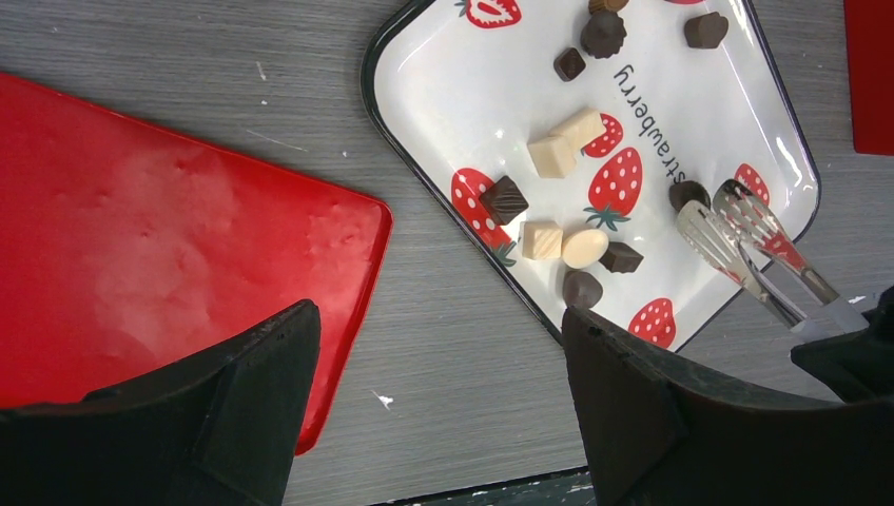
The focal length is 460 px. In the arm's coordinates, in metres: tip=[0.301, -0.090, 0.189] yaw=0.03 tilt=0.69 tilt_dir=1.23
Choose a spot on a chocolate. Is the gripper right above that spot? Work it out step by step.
Chocolate: pixel (504, 202)
Going straight down, the gripper lands at: (370, 223)
Offset right in the image: about 0.091 m
Offset up in the image: about 0.013 m
Image right, in the arm's axes = (cos(yaw), sin(yaw)) = (cos(0.03), sin(0.03)) = (1.000, 0.030)
Image up, in the arm's axes = (-sin(yaw), cos(yaw)) = (-0.030, 1.000)
Move = offset right * image right + offset up * image up = 0.091 * (1.000, 0.030) + 0.013 * (-0.030, 1.000) = (0.091, 0.016) m
New position = tip + move = (0.301, -0.090) + (0.091, 0.016) = (0.392, -0.074) m
Length of the move = sqrt(0.091^2 + 0.016^2) = 0.092 m
Lined up (within 0.02 m)? 0.092 >= 0.02, so no
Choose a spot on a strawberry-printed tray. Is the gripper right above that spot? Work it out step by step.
Strawberry-printed tray: pixel (467, 95)
Going straight down, the gripper lands at: (370, 223)
Offset right in the image: about 0.067 m
Offset up in the image: about 0.084 m
Image right, in the arm's axes = (cos(yaw), sin(yaw)) = (cos(0.03), sin(0.03)) = (1.000, 0.030)
Image up, in the arm's axes = (-sin(yaw), cos(yaw)) = (-0.030, 1.000)
Move = offset right * image right + offset up * image up = 0.067 * (1.000, 0.030) + 0.084 * (-0.030, 1.000) = (0.064, 0.086) m
New position = tip + move = (0.301, -0.090) + (0.064, 0.086) = (0.365, -0.004) m
Length of the move = sqrt(0.064^2 + 0.086^2) = 0.107 m
Lined up (within 0.02 m)? 0.107 >= 0.02, so no
